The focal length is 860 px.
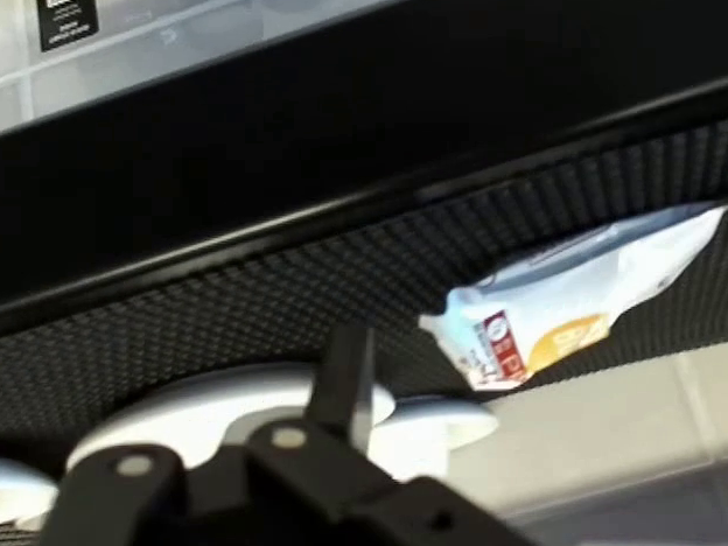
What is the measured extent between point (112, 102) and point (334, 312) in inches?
3.48

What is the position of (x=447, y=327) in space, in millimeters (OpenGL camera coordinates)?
(22, -14, -227)

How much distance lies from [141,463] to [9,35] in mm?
681

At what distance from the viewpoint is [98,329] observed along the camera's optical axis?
9.04 inches

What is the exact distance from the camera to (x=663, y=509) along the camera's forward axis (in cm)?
46.0

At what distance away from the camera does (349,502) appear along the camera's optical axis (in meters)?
0.097

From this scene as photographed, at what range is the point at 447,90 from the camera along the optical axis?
191 mm

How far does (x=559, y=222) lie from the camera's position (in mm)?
224

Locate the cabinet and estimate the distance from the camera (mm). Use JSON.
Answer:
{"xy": [386, 93], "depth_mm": 195}

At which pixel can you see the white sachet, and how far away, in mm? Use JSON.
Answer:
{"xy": [589, 293], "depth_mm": 229}

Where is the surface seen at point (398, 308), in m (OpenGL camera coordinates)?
(0.011, -0.011, -0.271)

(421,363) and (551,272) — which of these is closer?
(551,272)

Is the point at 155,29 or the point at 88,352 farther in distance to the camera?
the point at 155,29

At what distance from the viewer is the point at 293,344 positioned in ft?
0.937

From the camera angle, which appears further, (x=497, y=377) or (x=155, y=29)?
(x=155, y=29)

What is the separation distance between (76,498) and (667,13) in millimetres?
149

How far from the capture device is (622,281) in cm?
22.9

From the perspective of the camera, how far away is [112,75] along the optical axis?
0.667 meters

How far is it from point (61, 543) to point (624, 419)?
16.68 inches
